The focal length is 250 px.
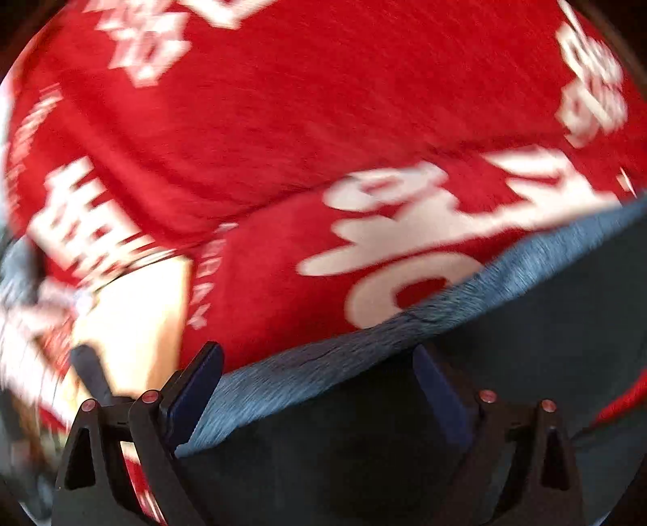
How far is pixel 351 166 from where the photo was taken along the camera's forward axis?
0.796 feet

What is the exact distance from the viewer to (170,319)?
312 mm

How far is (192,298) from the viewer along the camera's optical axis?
0.312m

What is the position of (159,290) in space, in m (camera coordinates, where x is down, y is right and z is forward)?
(0.024, -0.257, 0.347)

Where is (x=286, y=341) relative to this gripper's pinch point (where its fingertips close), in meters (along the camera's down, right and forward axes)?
(0.021, -0.028, 0.084)

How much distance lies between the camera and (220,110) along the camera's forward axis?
17.7 centimetres

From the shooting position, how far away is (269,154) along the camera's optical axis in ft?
0.722

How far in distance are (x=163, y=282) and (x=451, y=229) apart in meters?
0.403

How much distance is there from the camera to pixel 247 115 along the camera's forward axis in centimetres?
18.2

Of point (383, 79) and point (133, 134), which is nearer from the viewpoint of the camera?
point (383, 79)

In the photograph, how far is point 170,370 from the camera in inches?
10.63

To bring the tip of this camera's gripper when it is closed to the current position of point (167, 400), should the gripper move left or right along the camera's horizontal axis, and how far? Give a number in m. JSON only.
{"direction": "left", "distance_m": 0.054}

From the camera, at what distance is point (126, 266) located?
0.421m

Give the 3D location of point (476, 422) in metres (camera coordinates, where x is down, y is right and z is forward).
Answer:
(0.046, 0.049, 0.056)

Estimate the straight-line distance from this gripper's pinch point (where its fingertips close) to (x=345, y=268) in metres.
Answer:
0.105

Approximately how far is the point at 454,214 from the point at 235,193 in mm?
234

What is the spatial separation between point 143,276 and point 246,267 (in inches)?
10.47

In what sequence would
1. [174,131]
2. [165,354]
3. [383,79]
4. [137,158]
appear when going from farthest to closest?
[165,354], [137,158], [174,131], [383,79]

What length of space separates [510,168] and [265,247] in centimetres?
28.8

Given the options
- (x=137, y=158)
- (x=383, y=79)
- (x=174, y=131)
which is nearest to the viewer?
(x=383, y=79)

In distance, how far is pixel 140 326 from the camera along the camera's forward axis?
33.3cm

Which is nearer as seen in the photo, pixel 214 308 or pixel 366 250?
pixel 366 250

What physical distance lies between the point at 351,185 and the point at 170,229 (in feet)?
0.908

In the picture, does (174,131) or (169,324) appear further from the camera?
(169,324)

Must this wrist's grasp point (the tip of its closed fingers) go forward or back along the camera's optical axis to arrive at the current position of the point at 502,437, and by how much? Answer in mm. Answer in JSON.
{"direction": "back", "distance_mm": 84}

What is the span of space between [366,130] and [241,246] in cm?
20.1

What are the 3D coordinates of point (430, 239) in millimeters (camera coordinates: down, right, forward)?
(-31, 96, 196)
